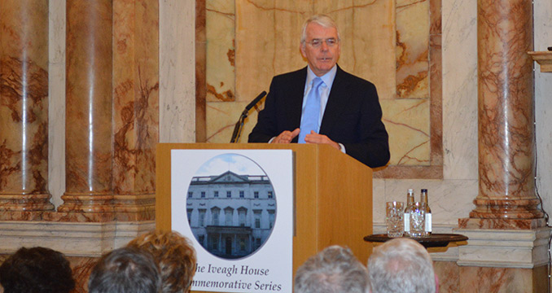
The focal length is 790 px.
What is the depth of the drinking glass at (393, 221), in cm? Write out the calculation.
Edge pixels: (394, 200), (394, 237)
Real span ≈ 21.5 cm
Apparent span = 237 - 200 = 37 px
Distance = focal length × real span / apparent span = 790 × 21.5 / 37 = 459.1 cm
